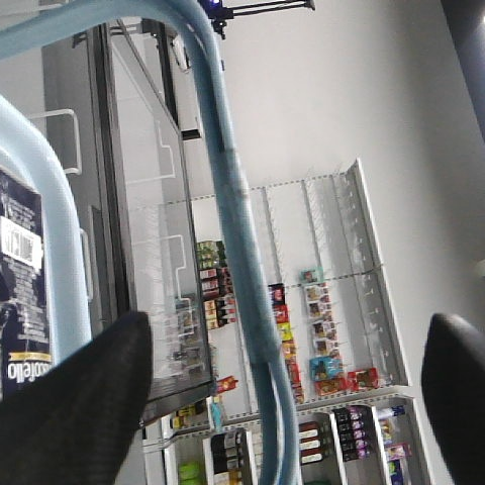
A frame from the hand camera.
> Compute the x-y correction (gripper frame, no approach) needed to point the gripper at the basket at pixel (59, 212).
left: 0.129 metres / down: 0.027 metres
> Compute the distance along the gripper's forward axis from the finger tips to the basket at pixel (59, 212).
around 0.165 metres
